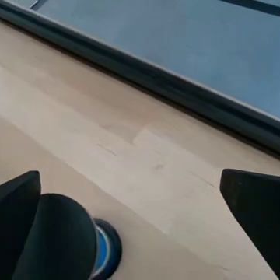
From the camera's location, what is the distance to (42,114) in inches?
9.77

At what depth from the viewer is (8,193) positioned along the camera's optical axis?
7.7cm

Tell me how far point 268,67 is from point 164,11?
1.902 ft

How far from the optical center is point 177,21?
1.303 m

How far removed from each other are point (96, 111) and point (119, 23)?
1.237m

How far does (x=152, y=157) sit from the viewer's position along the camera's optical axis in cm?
22.3

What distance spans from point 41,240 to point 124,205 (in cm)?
11.0

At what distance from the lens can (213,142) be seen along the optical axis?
22.6 cm

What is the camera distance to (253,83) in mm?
1137

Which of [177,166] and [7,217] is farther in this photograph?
[177,166]

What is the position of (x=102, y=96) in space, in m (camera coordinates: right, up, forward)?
(-0.039, 0.044, 0.253)

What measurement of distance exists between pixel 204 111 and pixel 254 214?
144 millimetres

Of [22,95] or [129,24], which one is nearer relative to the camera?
[22,95]

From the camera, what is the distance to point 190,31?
126.9cm

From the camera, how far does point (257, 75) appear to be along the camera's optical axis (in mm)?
1148

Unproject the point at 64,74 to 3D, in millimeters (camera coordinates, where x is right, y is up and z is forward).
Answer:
(-83, 71, 268)

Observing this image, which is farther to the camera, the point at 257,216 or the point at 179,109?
the point at 179,109
